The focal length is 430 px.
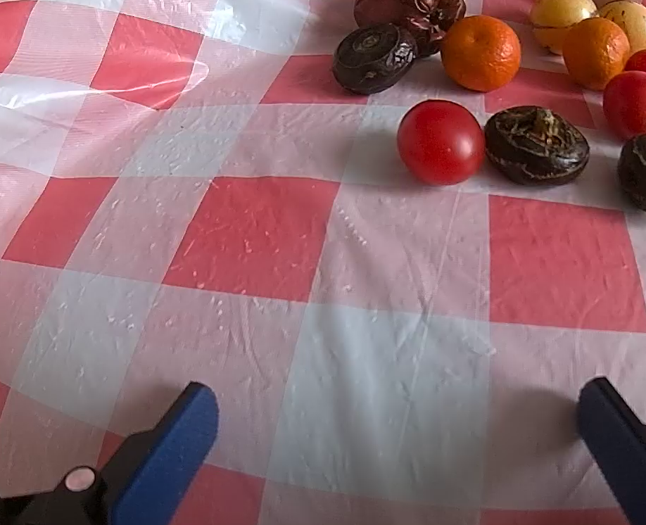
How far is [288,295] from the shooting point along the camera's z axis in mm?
139

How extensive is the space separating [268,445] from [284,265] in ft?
0.198

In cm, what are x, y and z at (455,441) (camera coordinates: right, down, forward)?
(3.3, 4.7, 10.3)

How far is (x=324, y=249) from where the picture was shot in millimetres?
148

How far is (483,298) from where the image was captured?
0.417 ft

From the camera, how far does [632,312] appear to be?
0.114 m

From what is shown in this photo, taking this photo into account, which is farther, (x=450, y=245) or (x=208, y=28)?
(x=208, y=28)

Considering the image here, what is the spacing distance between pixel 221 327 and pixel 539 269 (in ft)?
0.345

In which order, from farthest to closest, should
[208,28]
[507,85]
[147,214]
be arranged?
[208,28]
[507,85]
[147,214]

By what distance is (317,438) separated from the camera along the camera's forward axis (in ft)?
0.361

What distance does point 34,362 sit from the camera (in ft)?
0.454

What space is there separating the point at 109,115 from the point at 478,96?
0.197 meters

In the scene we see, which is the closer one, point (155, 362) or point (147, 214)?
point (155, 362)

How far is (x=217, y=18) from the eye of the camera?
228mm

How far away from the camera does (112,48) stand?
0.203 m

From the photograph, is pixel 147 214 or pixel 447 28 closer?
pixel 147 214

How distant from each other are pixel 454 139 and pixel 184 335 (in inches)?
4.37

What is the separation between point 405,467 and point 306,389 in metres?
0.035

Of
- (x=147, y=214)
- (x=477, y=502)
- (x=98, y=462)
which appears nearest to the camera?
(x=477, y=502)

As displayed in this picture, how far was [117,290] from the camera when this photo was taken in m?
0.152

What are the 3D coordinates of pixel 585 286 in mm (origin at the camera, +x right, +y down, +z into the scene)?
(85, 8, 123)

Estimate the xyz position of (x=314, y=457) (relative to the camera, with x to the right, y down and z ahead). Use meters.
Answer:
(-0.004, 0.051, 0.107)

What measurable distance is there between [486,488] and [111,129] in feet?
0.793
